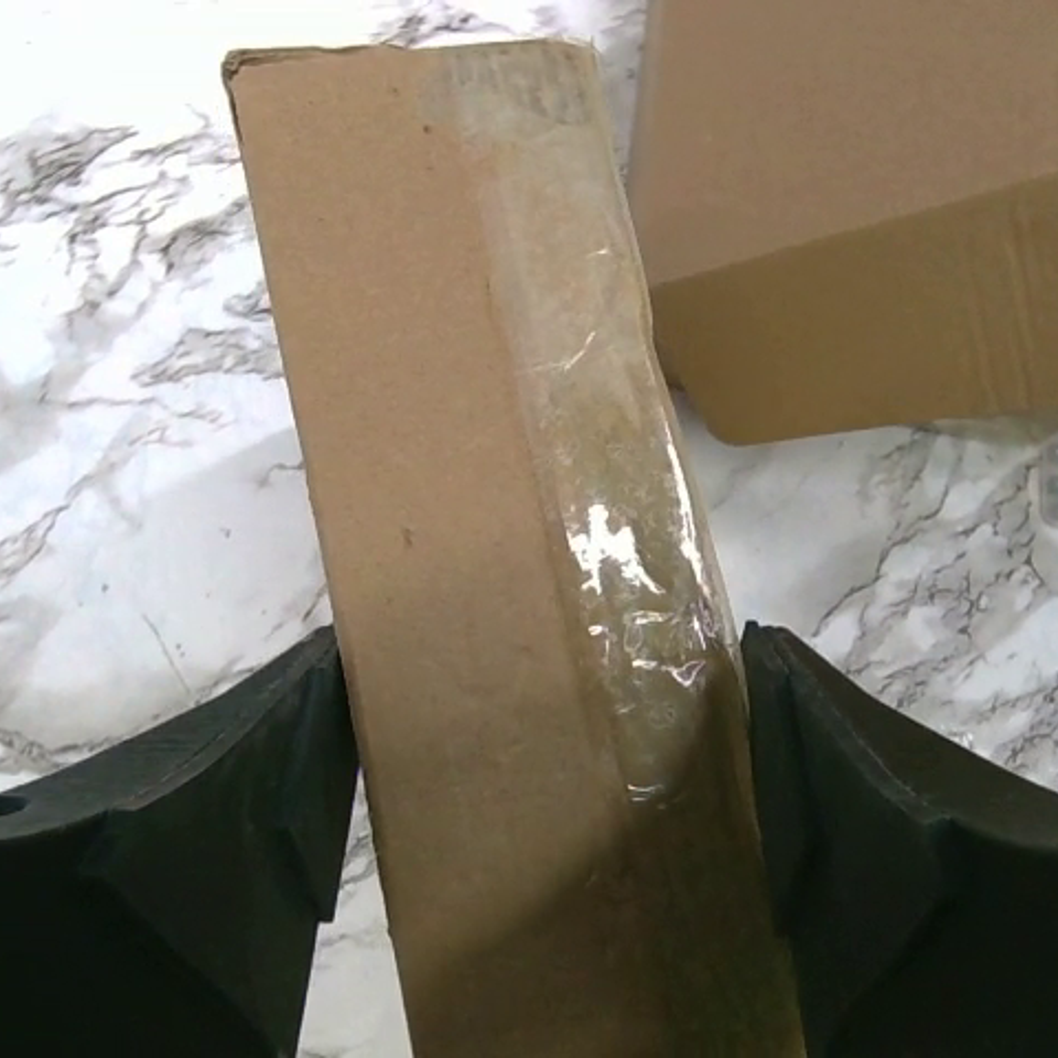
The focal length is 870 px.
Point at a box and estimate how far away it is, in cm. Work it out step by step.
Position in the image: (536, 633)
Opposite edges: (331, 589), (695, 519)
Size in pixels = √((695 − 331)² + (589 − 519)²) = 371 px
True size ≈ 5.6 cm
Depth = focal length × true size ÷ size in pixels = 870 × 5.6 ÷ 371 = 13.1 cm
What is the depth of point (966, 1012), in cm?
6.5
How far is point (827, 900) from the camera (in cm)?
9.6
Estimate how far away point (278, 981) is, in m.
0.102
